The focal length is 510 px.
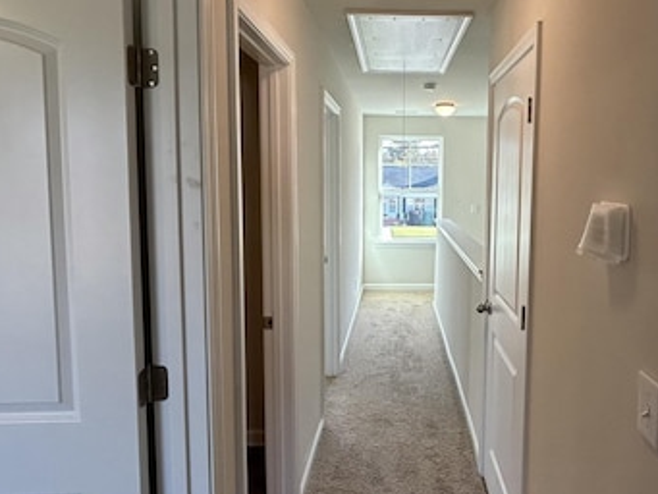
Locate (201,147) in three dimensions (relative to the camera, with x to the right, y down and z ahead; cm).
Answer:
(-29, -24, 126)

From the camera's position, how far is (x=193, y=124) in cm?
125

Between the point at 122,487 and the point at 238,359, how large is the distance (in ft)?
1.34

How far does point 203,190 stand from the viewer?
128 centimetres

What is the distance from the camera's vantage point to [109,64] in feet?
3.99

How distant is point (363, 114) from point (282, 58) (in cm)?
474

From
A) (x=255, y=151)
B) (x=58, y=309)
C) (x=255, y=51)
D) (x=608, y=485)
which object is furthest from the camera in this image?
(x=255, y=151)

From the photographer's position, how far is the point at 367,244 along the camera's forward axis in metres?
7.11

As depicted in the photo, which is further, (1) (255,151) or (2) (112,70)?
(1) (255,151)

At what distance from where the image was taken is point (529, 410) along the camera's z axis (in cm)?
180

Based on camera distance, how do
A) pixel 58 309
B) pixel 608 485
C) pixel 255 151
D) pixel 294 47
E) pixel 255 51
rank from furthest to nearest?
pixel 255 151 → pixel 294 47 → pixel 255 51 → pixel 58 309 → pixel 608 485

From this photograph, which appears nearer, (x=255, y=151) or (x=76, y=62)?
(x=76, y=62)

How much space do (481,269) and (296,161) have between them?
1.21m

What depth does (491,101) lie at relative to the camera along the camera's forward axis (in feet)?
8.31

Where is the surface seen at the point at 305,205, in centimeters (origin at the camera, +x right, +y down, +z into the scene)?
(-10, -23, 276)

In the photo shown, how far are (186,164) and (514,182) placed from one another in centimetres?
134

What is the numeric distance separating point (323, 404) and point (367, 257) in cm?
392

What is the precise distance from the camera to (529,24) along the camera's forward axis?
1749 millimetres

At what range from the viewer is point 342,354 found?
448cm

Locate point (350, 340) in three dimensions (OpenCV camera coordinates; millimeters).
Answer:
(248, 869, 4964)

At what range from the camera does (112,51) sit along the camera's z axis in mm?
1214

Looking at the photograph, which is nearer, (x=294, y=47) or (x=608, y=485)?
(x=608, y=485)

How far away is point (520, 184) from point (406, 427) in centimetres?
196
